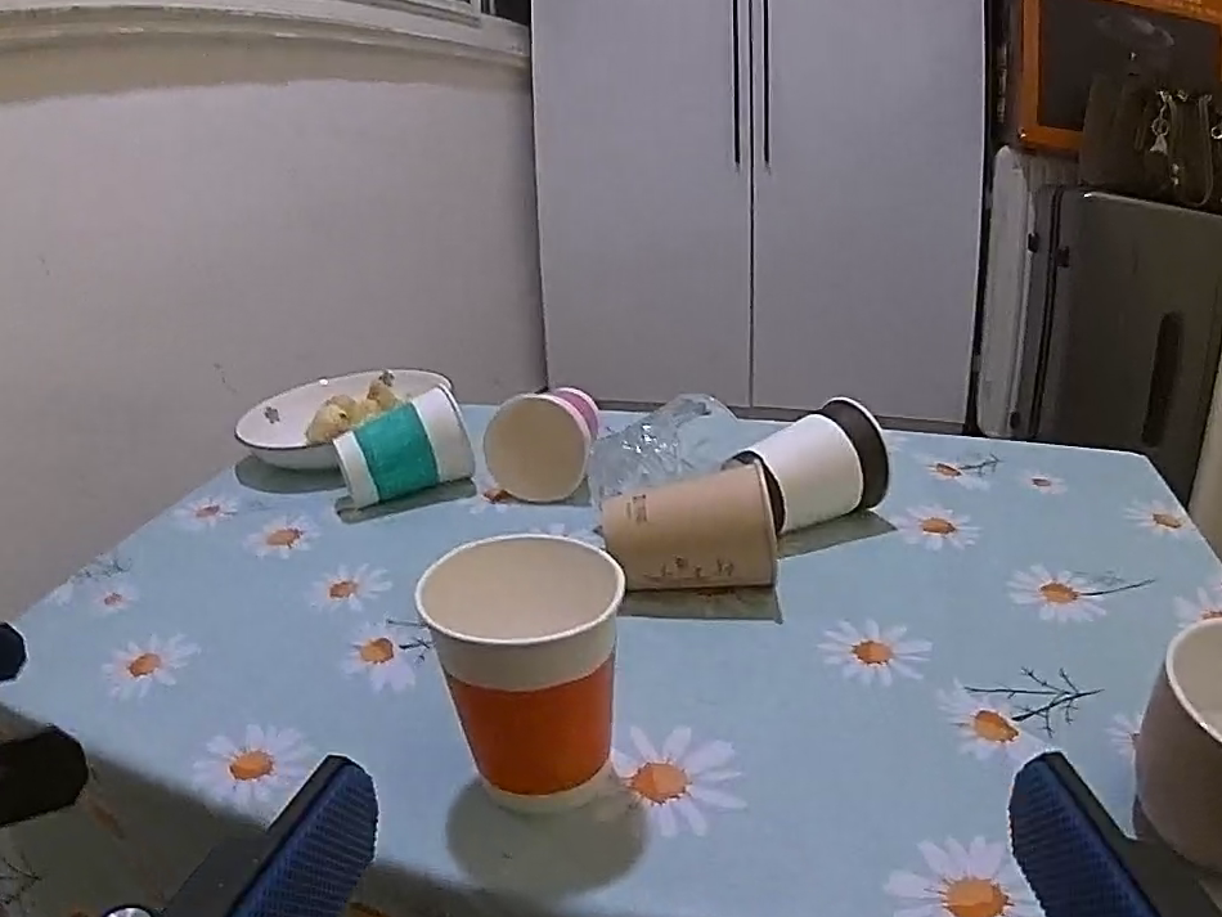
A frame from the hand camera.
In terms of the image's left and right, which way does the brown paper cup at (693, 533) go to reach the teal-banded cup at (414, 445)?
Left

Hey, how would you shift the pink cup at (537, 445) so it ends up where the brown paper cup at (693, 533) is? Use the camera's left/right, up/down and forward/back.
Right by 11 cm, down by 6 cm, back by 12 cm

Looking at the gripper camera image, is the brown paper cup at (693, 533) wider than 10 cm? Yes or no?
No

